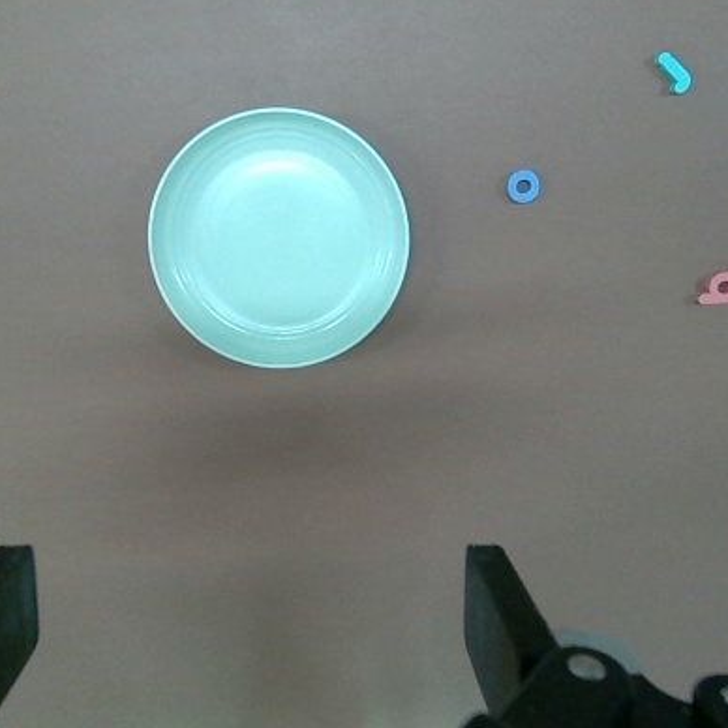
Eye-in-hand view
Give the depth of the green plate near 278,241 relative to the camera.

Its depth is about 57.2 cm.

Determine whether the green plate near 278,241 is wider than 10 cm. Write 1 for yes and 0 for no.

1

